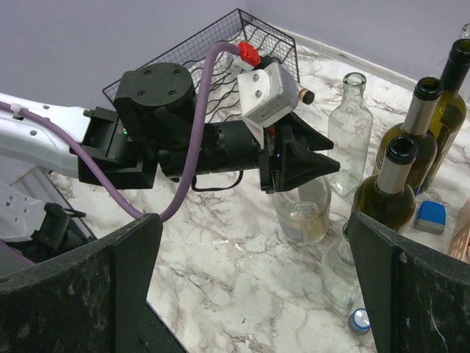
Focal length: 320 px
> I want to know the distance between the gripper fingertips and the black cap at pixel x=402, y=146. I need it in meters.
Around 0.220 meters
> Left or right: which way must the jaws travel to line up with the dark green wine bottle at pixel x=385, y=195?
Right
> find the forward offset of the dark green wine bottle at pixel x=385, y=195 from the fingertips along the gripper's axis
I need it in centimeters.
Around 13.8 centimeters
